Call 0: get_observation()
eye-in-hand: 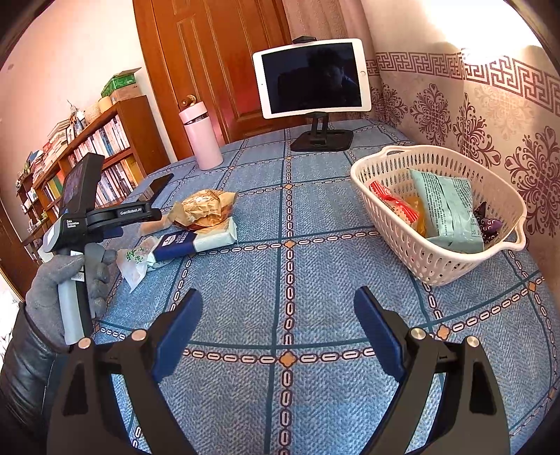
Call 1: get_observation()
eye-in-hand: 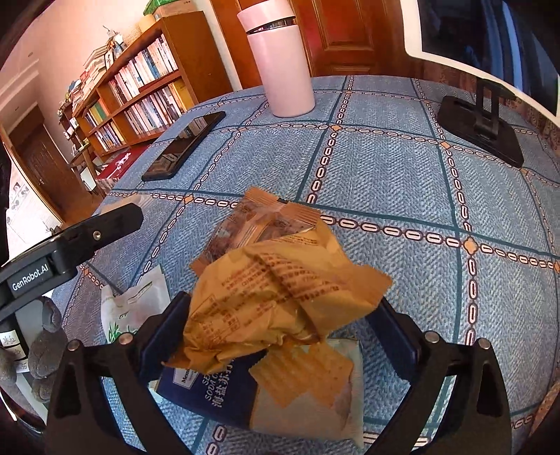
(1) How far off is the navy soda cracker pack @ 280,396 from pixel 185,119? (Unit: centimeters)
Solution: 48.1cm
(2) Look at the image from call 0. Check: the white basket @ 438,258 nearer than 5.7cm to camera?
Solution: no
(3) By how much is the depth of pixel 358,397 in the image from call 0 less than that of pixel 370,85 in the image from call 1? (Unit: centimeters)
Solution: 17.1cm
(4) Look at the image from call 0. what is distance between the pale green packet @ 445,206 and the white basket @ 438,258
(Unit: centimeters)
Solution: 8.0cm
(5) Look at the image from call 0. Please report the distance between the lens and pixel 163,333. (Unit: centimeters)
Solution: 6.9cm
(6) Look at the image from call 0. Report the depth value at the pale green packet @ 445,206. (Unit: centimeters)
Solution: 15.3cm
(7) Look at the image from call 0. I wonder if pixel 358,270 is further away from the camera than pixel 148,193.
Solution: no
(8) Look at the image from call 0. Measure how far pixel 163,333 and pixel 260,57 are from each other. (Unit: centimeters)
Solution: 50.9cm
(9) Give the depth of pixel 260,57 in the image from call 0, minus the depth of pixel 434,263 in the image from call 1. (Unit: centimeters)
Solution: 24.7cm
